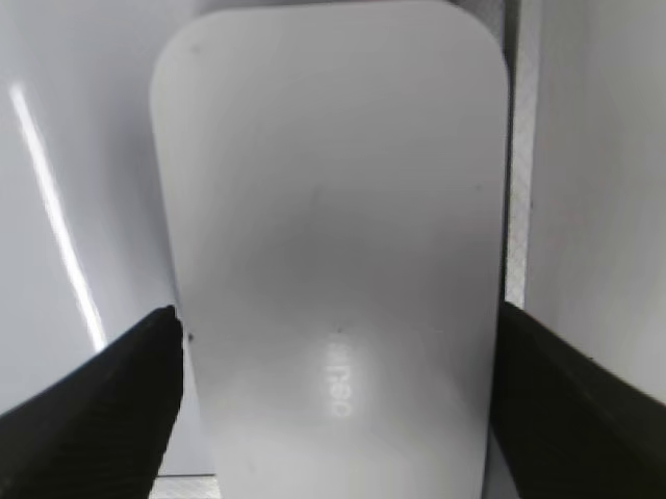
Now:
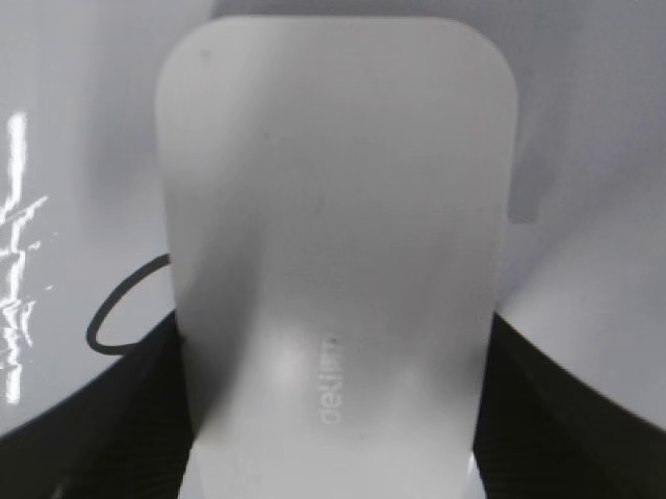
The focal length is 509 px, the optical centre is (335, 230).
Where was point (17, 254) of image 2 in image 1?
out of view
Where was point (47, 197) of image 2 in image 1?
out of view
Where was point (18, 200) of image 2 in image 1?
out of view
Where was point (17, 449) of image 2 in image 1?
on the gripper
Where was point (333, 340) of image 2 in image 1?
moved
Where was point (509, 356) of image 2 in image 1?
on the gripper
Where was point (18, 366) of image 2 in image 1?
out of view
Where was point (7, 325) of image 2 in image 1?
out of view
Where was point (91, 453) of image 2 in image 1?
on the gripper
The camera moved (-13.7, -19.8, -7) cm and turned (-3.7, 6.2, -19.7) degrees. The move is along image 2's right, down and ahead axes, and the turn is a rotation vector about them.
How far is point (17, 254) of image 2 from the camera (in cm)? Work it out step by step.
Match in image 1: out of view, so can't triangulate
Estimated depth ≈ 14.2 cm
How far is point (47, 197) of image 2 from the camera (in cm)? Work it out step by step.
Match in image 1: out of view, so can't triangulate
Estimated depth ≈ 13.4 cm
